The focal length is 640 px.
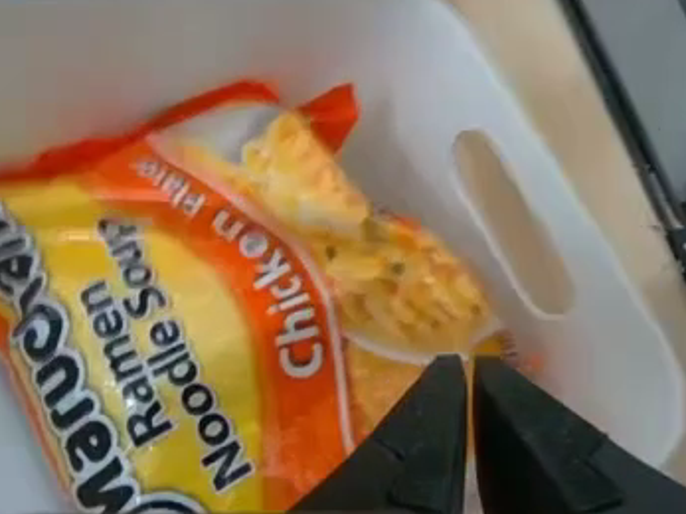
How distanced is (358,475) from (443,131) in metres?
0.13

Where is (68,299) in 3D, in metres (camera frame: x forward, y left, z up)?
(0.145, 0.059, -0.009)

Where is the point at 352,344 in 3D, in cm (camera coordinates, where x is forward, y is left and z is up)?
(14.2, -0.2, -1.9)

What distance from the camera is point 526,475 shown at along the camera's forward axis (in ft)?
0.23

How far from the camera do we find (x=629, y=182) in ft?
0.96

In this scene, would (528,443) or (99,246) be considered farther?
(99,246)

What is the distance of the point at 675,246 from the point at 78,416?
25.3 cm

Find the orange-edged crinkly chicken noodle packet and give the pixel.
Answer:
[200,362]

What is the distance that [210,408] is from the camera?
13.7 centimetres

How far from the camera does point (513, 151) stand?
0.548ft

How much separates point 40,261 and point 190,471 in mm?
58

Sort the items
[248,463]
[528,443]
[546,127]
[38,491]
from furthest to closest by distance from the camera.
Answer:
[546,127] → [38,491] → [248,463] → [528,443]

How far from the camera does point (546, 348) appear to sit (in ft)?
0.54

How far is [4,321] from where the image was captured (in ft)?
0.49

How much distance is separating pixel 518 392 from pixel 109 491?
0.09 meters

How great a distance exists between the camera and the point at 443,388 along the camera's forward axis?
8.9cm

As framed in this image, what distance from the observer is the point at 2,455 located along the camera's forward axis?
158 millimetres

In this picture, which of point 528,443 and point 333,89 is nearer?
point 528,443
